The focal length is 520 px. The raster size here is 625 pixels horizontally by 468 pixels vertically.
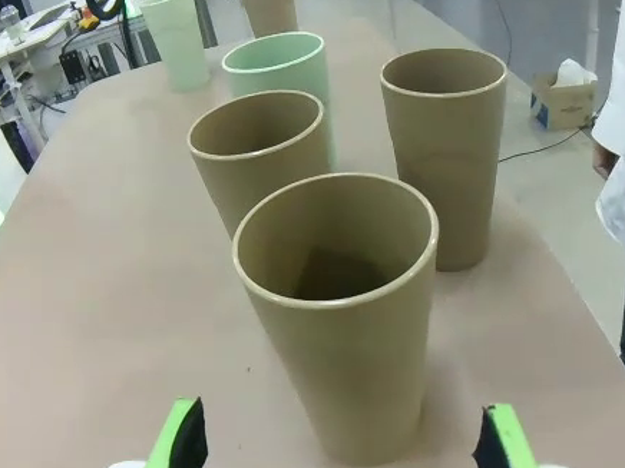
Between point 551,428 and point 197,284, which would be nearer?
point 551,428

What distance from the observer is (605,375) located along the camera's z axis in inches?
11.90

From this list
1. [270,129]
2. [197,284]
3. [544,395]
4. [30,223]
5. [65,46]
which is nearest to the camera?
[544,395]

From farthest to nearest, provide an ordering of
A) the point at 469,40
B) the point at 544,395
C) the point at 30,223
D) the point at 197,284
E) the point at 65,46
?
1. the point at 469,40
2. the point at 65,46
3. the point at 30,223
4. the point at 197,284
5. the point at 544,395

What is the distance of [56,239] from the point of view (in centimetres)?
55.3

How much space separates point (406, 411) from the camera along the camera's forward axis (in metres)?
0.259

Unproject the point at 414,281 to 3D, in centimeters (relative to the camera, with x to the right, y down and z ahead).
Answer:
(3.9, 1.8, 19.2)

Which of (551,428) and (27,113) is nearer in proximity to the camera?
(551,428)

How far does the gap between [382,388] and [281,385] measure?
138mm

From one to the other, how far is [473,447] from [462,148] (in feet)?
0.624

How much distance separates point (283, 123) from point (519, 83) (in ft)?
8.483

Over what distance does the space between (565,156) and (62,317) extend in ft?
6.749

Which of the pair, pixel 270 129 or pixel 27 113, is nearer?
pixel 270 129

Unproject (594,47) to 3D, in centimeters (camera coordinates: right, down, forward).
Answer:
(127.2, -84.9, 197.7)

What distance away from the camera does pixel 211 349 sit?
388mm

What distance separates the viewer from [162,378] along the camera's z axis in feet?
1.221

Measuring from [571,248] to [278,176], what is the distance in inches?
62.18

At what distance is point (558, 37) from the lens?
2.987 metres

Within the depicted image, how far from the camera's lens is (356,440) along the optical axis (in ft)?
0.876

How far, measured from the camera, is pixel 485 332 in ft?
1.159

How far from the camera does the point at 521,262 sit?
1.313ft

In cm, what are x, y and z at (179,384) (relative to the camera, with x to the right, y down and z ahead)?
(-10.0, 11.3, 36.6)

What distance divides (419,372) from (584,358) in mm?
154
